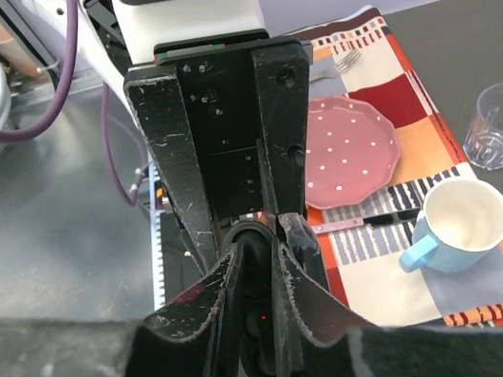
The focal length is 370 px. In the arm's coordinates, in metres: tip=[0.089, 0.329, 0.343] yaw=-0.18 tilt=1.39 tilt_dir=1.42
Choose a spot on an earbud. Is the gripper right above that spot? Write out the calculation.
Earbud: pixel (254, 254)
Spot straight below the gripper: (258, 251)
Gap right in the picture ≈ 0.000 m
Gap up in the picture ≈ -0.004 m
Picture right, in the arm's axes = (cos(yaw), sin(yaw)) = (cos(-0.18), sin(-0.18)) = (0.984, -0.179)
Picture up, in the arm's axes = (-sin(yaw), cos(yaw)) = (0.179, 0.984)
Move = gap right · picture right + gap up · picture up = 0.000 · (0.984, -0.179) + (-0.004) · (0.179, 0.984) = (-0.001, -0.004) m
New position = tip + move = (0.089, 0.329) + (-0.001, -0.004) = (0.088, 0.325) m
Distance to move = √((-0.001)² + (-0.004)²) = 0.004 m
Lined up (within 0.02 m)? 0.004 < 0.02, so yes
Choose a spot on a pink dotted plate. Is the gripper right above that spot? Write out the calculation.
Pink dotted plate: pixel (348, 150)
Spot straight below the gripper: (258, 251)
Gap right in the picture ≈ 0.086 m
Gap up in the picture ≈ 0.277 m
Picture right, in the arm's axes = (cos(yaw), sin(yaw)) = (cos(-0.18), sin(-0.18)) = (0.984, -0.179)
Picture up, in the arm's axes = (-sin(yaw), cos(yaw)) = (0.179, 0.984)
Move = gap right · picture right + gap up · picture up = 0.086 · (0.984, -0.179) + 0.277 · (0.179, 0.984) = (0.134, 0.257) m
New position = tip + move = (0.089, 0.329) + (0.134, 0.257) = (0.223, 0.586) m
Distance to move = √(0.134² + 0.257²) = 0.290 m
Lined up (within 0.02 m)? 0.290 ≥ 0.02, so no
